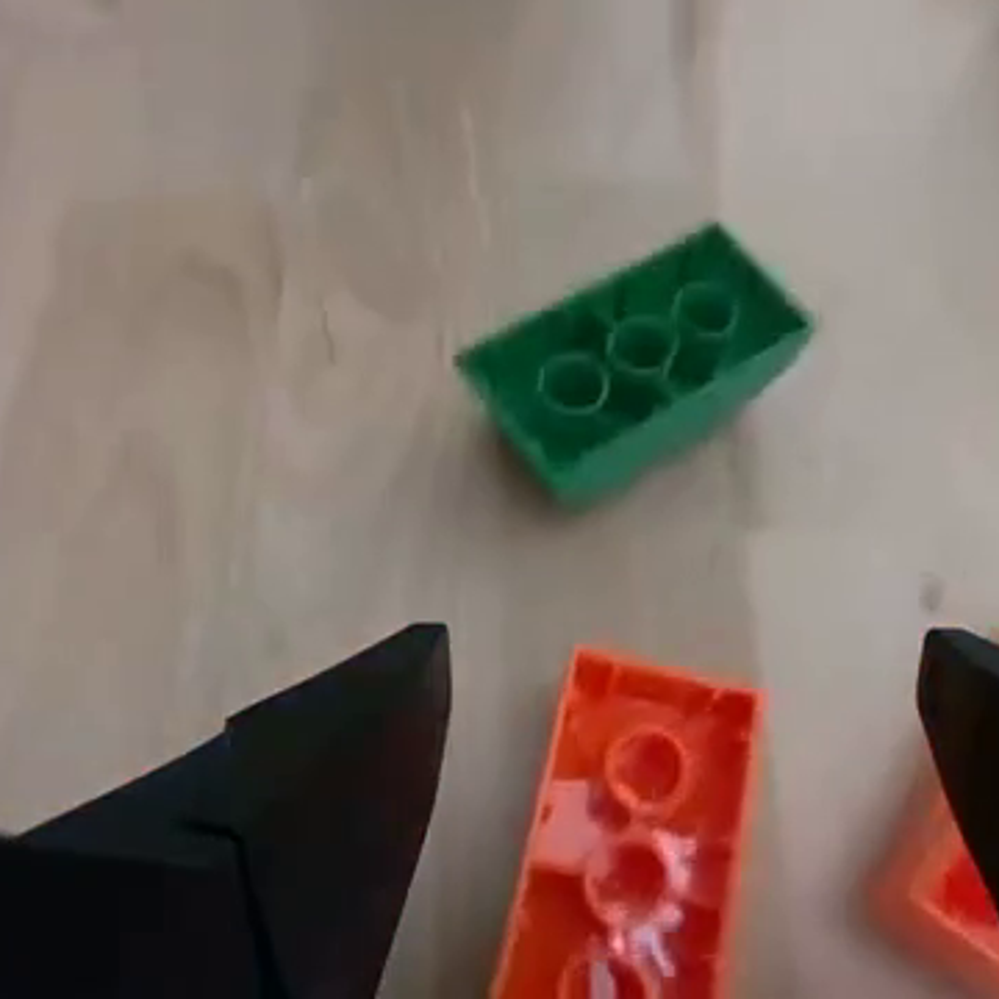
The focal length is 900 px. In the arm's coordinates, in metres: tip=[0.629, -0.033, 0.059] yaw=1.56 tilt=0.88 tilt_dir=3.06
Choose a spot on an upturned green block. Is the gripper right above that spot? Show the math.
Upturned green block: at (634, 364)
Where the gripper would land: (661, 733)
Offset right in the image ≈ -0.004 m
Offset up in the image ≈ 0.072 m
Image right, in the arm's axes = (cos(yaw), sin(yaw)) = (cos(1.56), sin(1.56)) = (0.011, 1.000)
Image up, in the arm's axes = (-sin(yaw), cos(yaw)) = (-1.000, 0.011)
Move = offset right * image right + offset up * image up = -0.004 * (0.011, 1.000) + 0.072 * (-1.000, 0.011) = (-0.072, -0.003) m
New position = tip + move = (0.629, -0.033) + (-0.072, -0.003) = (0.557, -0.036) m
Distance to move = sqrt((-0.072)^2 + (-0.003)^2) = 0.072 m
Lined up (within 0.02 m)? 0.072 >= 0.02, so no
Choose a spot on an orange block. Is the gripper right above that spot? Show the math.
Orange block: at (634, 836)
Where the gripper would land: (661, 733)
Offset right in the image ≈ -0.004 m
Offset up in the image ≈ -0.015 m
Image right, in the arm's axes = (cos(yaw), sin(yaw)) = (cos(1.56), sin(1.56)) = (0.011, 1.000)
Image up, in the arm's axes = (-sin(yaw), cos(yaw)) = (-1.000, 0.011)
Move = offset right * image right + offset up * image up = -0.004 * (0.011, 1.000) + (-0.015) * (-1.000, 0.011) = (0.015, -0.004) m
New position = tip + move = (0.629, -0.033) + (0.015, -0.004) = (0.644, -0.037) m
Distance to move = sqrt(0.015^2 + (-0.004)^2) = 0.016 m
Lined up (within 0.02 m)? 0.016 < 0.02, so yes
